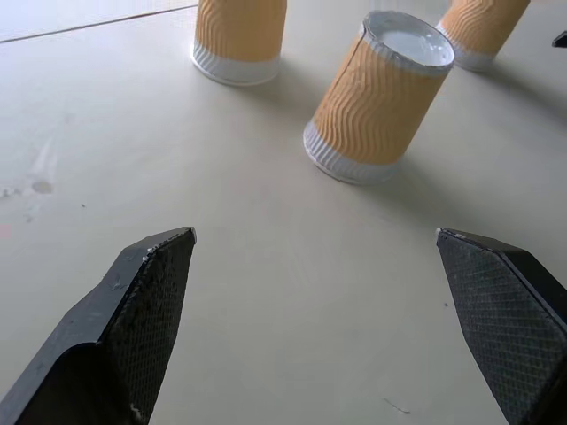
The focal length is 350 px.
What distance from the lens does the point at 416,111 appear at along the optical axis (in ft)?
0.661

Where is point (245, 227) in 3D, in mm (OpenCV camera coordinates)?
(-20, 7, 195)

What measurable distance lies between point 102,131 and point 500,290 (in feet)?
0.706

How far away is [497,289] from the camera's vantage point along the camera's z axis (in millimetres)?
73

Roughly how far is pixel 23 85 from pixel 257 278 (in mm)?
187

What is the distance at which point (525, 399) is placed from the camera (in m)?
0.063

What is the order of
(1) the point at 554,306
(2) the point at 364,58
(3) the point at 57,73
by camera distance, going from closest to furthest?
(1) the point at 554,306 → (2) the point at 364,58 → (3) the point at 57,73

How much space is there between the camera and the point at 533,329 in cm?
6.2

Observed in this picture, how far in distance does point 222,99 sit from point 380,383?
0.202 m

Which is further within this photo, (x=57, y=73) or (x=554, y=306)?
(x=57, y=73)

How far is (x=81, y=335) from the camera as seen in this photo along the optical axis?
57 millimetres

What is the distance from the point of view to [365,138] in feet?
0.695

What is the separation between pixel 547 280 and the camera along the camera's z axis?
2.60 inches

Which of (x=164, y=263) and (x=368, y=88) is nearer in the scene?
(x=164, y=263)

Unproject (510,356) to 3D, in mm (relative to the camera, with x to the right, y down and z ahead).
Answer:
(44, 27, 68)

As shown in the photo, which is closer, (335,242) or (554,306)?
(554,306)

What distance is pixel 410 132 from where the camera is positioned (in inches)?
8.50

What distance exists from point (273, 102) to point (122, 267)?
0.698 feet

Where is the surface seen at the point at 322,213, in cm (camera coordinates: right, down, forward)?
(2.4, -0.1, 21.3)

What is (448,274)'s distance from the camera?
95mm

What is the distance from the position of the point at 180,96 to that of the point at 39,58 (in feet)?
0.305

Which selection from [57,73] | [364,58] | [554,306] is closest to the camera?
[554,306]

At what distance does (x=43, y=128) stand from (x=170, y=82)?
0.281ft
